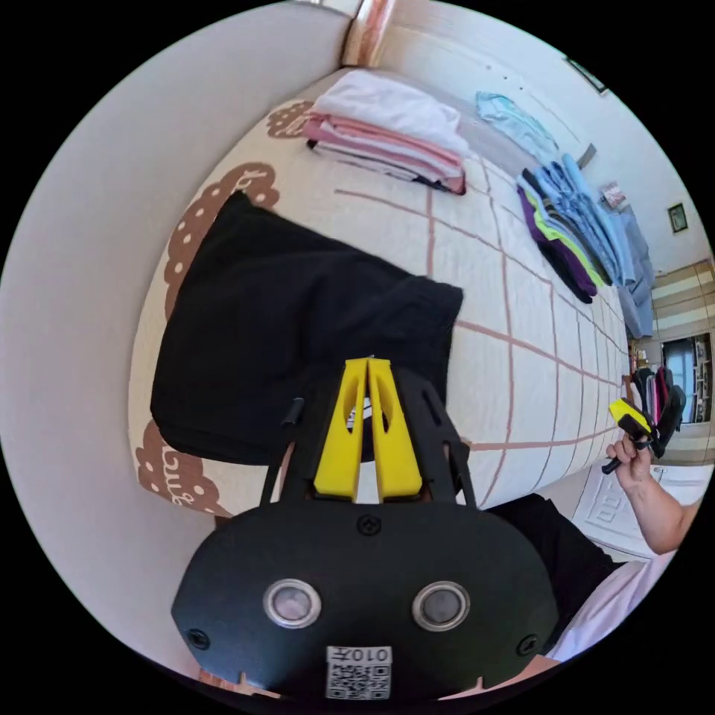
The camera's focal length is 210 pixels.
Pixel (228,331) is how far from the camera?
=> about 231 mm
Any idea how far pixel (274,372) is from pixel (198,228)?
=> about 265 mm
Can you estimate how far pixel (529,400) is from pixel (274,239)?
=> about 518 mm
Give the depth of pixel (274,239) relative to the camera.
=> about 251 mm
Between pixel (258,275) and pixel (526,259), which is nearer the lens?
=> pixel (258,275)
